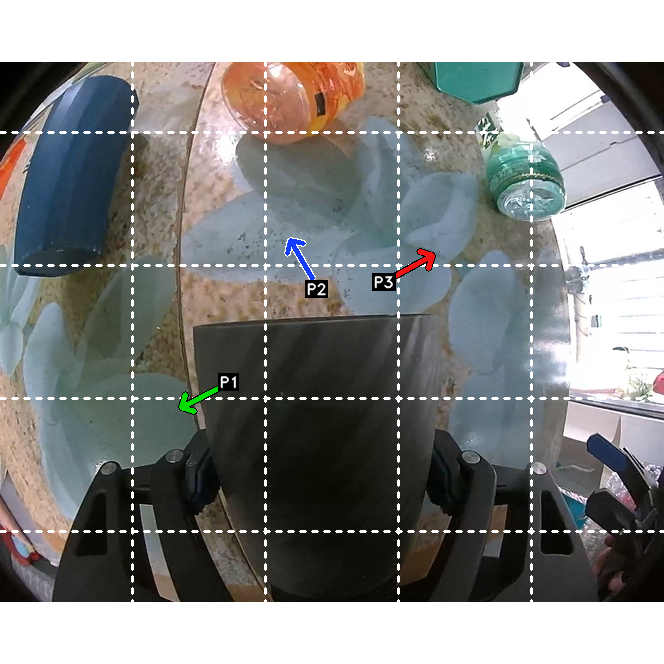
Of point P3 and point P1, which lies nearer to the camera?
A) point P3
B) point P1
B) point P1
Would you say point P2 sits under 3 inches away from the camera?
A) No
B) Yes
A) No
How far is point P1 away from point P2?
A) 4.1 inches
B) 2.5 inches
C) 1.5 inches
A) 4.1 inches
